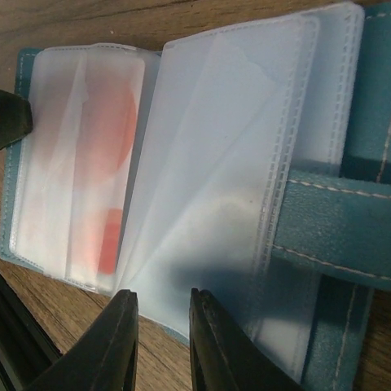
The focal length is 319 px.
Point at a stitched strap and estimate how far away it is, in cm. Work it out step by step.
Position in the image: (340, 228)
Endpoints: (338, 277), (358, 180)
Size in the image = √((358 − 338)² + (277 − 180)²) = 99 px
Physical size ≈ 2.1 cm
Distance from the camera = focal length × physical size ÷ size in the image = 319 × 2.1 ÷ 99 = 6.8 cm
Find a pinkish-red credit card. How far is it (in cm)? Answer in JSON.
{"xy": [107, 134], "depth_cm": 12.5}
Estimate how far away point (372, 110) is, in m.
0.070
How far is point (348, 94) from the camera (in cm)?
6.8
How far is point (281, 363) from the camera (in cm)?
7.8
